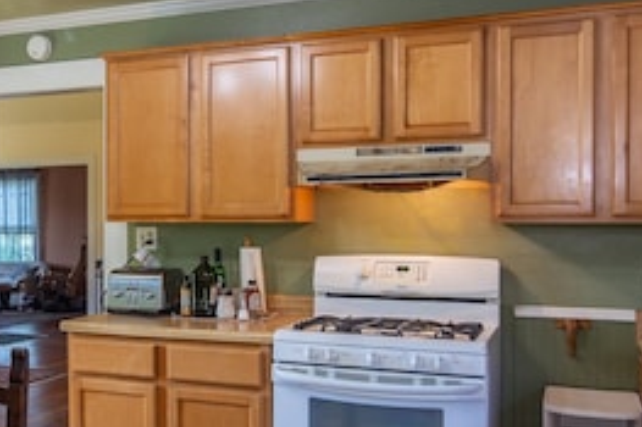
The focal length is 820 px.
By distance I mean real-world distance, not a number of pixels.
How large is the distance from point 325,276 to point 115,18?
168 centimetres

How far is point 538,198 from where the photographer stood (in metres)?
3.22

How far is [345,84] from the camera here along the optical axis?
11.1ft

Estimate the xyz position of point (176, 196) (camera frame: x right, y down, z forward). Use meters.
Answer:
(-0.64, -0.08, 3.60)

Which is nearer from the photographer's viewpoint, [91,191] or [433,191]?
[433,191]

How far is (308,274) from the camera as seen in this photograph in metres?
3.75

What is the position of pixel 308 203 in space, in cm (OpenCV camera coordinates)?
(-7, -4, 364)

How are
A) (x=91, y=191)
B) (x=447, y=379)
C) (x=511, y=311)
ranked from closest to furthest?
(x=447, y=379) < (x=511, y=311) < (x=91, y=191)

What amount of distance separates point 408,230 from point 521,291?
50 centimetres

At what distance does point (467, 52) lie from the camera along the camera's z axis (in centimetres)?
327

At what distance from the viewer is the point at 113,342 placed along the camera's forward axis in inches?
131

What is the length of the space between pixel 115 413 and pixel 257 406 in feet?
2.06

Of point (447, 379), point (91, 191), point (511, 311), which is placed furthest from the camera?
point (91, 191)

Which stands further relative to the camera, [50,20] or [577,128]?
[50,20]

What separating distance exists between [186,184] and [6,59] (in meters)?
1.45

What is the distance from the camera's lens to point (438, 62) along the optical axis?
3.30 meters

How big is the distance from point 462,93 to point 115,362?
68.5 inches

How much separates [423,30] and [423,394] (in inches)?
54.4

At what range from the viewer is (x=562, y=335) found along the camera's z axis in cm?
347

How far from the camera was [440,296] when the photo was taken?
349 centimetres

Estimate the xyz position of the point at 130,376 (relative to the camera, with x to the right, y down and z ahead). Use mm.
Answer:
(-789, 679, 3307)

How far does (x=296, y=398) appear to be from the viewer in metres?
3.05

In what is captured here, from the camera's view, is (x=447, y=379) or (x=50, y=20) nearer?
(x=447, y=379)
